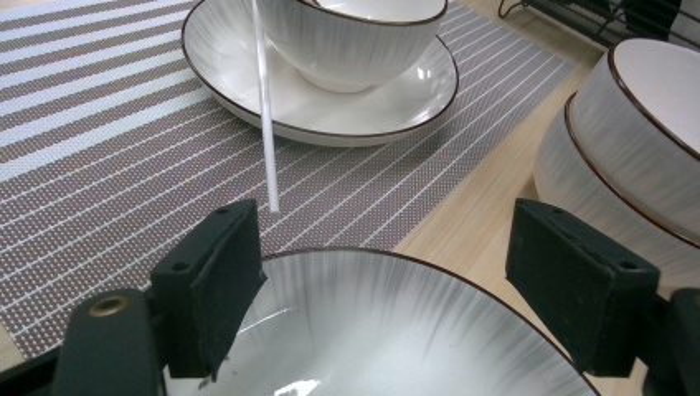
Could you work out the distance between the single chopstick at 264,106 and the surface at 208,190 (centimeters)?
5.3
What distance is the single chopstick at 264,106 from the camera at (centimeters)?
18.0
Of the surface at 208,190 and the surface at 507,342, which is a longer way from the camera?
surface at 208,190
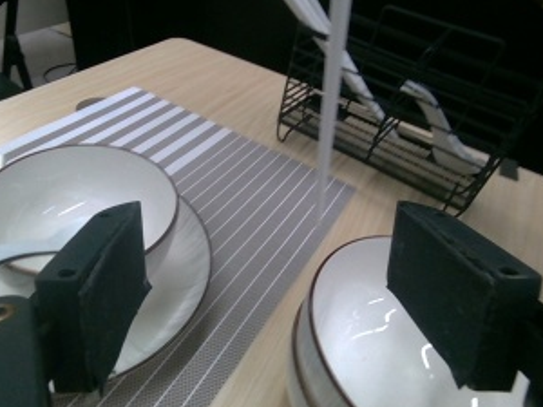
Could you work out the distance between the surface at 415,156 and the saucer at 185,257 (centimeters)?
29.1
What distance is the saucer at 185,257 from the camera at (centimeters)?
27.9
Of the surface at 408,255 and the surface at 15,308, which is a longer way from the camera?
surface at 408,255
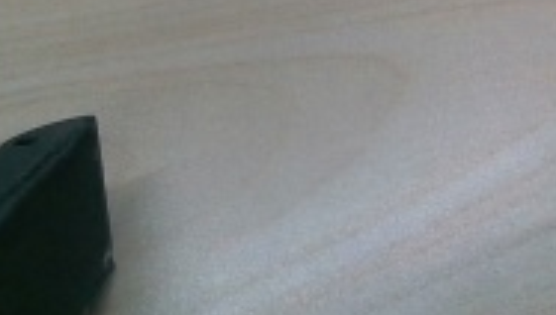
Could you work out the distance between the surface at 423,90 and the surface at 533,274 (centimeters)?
3.6
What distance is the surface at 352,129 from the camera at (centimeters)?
11.1
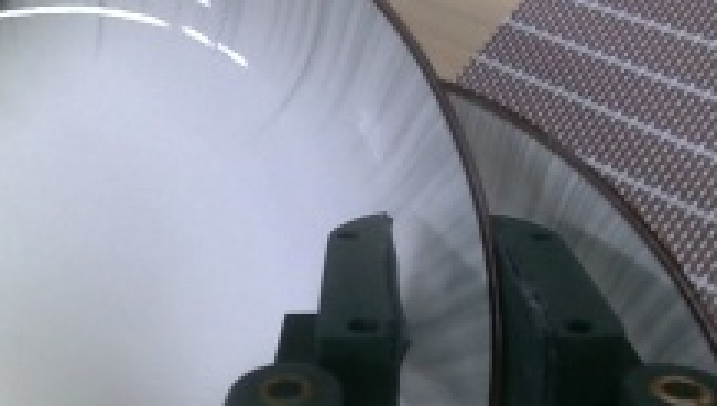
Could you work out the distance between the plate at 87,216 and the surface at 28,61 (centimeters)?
3.6
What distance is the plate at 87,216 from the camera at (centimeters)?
16.4
